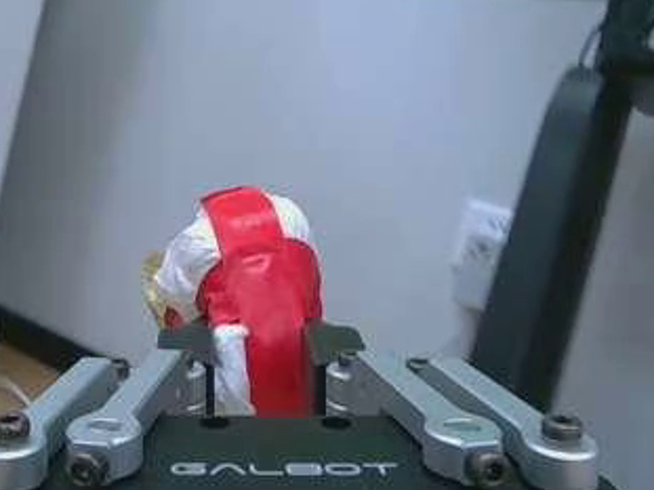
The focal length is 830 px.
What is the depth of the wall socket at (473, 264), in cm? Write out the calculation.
True size ≈ 12.0 cm
Edges: (461, 304), (491, 205)
Size in the image = √((491 − 461)² + (304 − 205)²) = 103 px
Depth = focal length × true size ÷ size in the image = 830 × 12.0 ÷ 103 = 96.7 cm
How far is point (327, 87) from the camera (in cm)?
110.3
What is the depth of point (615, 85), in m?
0.71
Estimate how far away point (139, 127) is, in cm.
127.4
